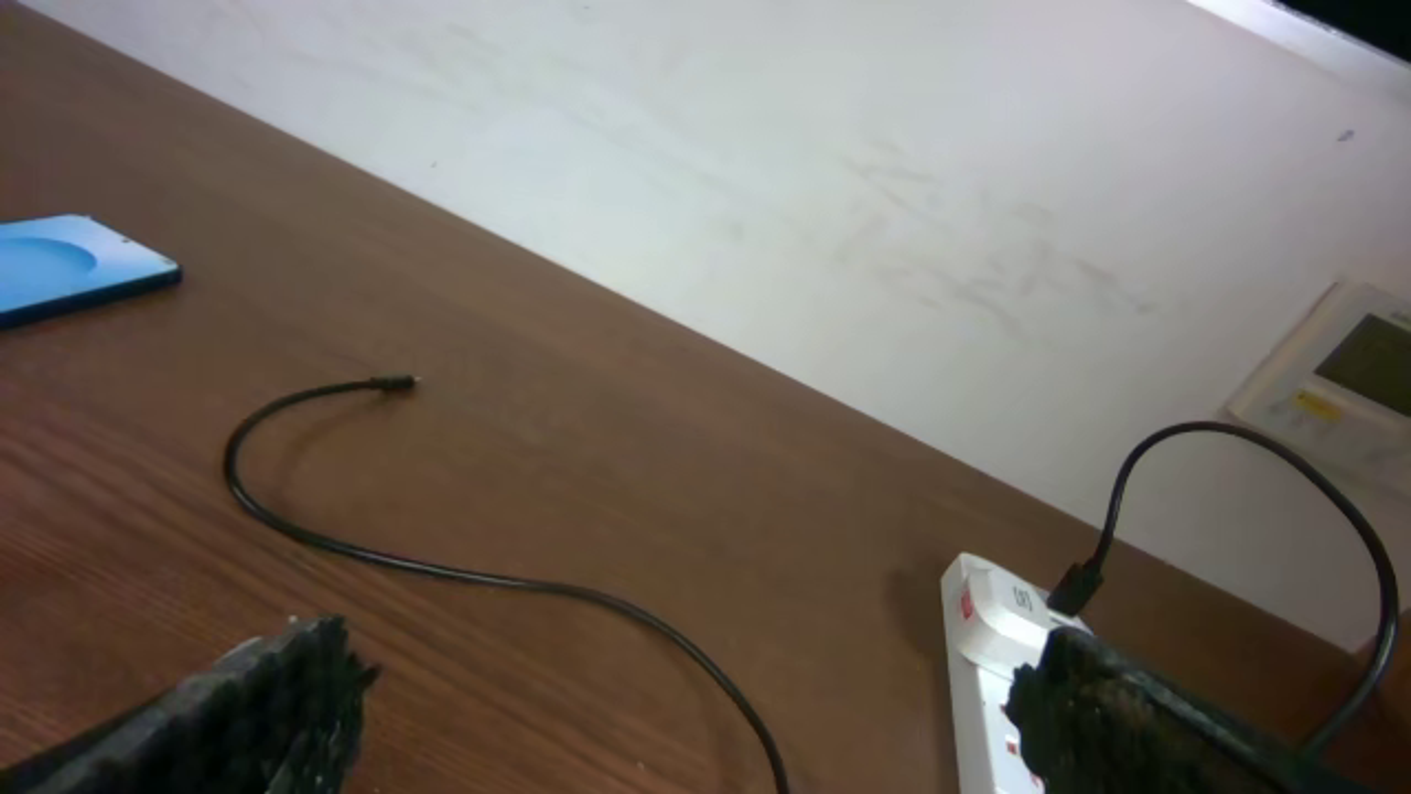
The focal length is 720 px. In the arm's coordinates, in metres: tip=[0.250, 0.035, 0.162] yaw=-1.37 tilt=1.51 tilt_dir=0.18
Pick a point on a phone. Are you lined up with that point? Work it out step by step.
Phone: at (76, 265)
Going straight down, the gripper lands: below the image
Gap right in the image ≈ -0.288 m
Gap up in the image ≈ 0.287 m
Image right, in the arm's axes = (cos(yaw), sin(yaw)) = (cos(-1.37), sin(-1.37)) = (0.199, -0.980)
Image up, in the arm's axes = (-sin(yaw), cos(yaw)) = (0.980, 0.199)
Move = gap right × image right + gap up × image up = -0.288 × (0.199, -0.980) + 0.287 × (0.980, 0.199) = (0.224, 0.339) m
Target = tip + move = (0.250, 0.035) + (0.224, 0.339) = (0.474, 0.374) m
Length of the move = √(0.224² + 0.339²) = 0.406 m
Lined up (within 0.02 m)? 0.406 ≥ 0.02, so no
